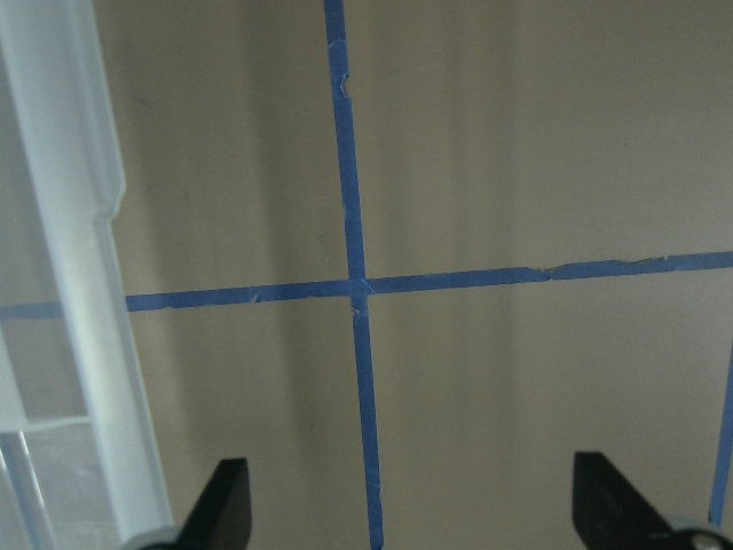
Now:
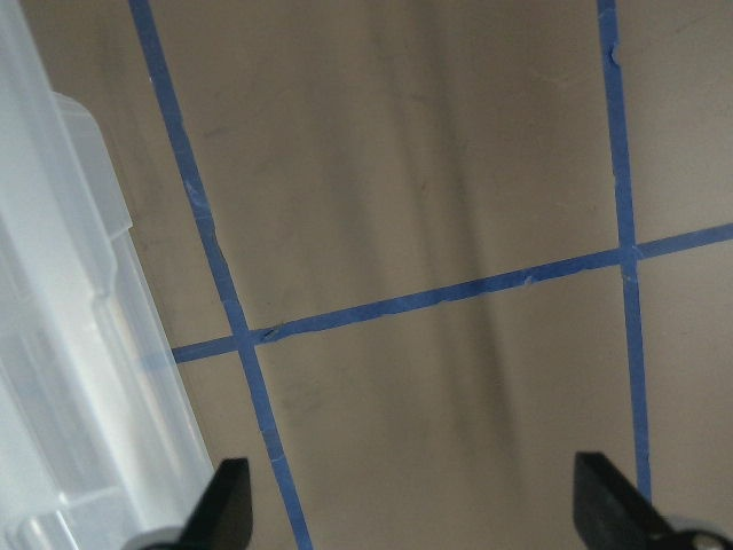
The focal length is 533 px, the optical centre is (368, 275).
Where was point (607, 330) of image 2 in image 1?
[336, 360]
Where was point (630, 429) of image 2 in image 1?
[360, 462]
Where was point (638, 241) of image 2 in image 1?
[368, 275]
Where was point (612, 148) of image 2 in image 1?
[341, 179]
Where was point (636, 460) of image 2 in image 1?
[366, 493]
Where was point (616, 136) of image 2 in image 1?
[346, 169]
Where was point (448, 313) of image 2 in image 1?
[172, 319]
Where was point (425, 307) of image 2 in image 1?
[149, 310]
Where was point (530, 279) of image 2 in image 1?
[258, 297]
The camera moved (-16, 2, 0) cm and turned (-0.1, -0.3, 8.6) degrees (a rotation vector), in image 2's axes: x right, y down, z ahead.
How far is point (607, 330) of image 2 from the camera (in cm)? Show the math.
In image 1: (336, 360)
Lens distortion: small
Corrected for the turn = (336, 360) rotated by (0.1, 0.3, -8.6) degrees = (352, 363)
Shift in x = 352 - 607 = -255 px
Pixels from centre = 352 - 368 = -16 px
Depth = (focal length * move right - pixels from centre * move ahead) / shift = (533 * (-16) - (-16) * 0) / (-255) = (-8528 - 0) / (-255) = -8528 / (-255) = 33.4 cm
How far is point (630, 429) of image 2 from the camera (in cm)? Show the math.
In image 1: (360, 462)
Lens distortion: small
Corrected for the turn = (360, 462) rotated by (0.1, 0.3, -8.6) degrees = (391, 460)
Shift in x = 391 - 630 = -239 px
Pixels from centre = 391 - 368 = 23 px
Depth = (focal length * move right - pixels from centre * move ahead) / shift = (533 * (-16) - 23 * 0) / (-239) = (-8528 - 0) / (-239) = -8528 / (-239) = 35.7 cm
